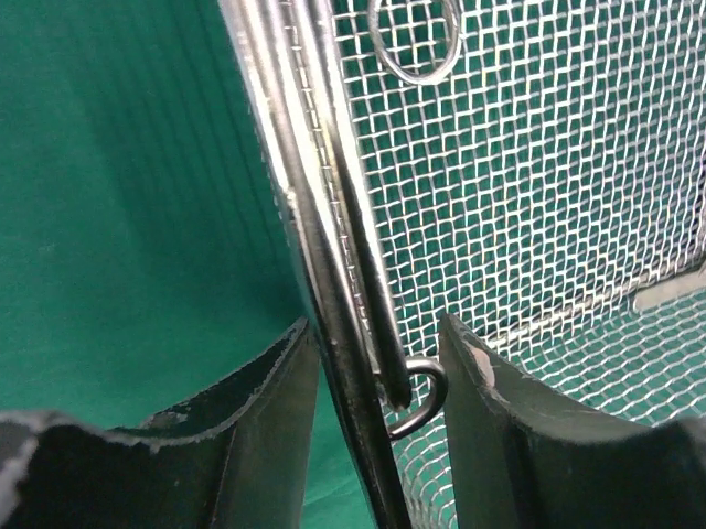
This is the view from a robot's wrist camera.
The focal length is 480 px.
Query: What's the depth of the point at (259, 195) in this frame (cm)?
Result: 13.1 cm
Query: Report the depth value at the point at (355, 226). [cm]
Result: 10.1 cm
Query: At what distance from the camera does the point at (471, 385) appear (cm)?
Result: 9.0 cm
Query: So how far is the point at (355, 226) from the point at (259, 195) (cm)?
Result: 4.0 cm
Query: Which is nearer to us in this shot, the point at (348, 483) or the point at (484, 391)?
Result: the point at (484, 391)
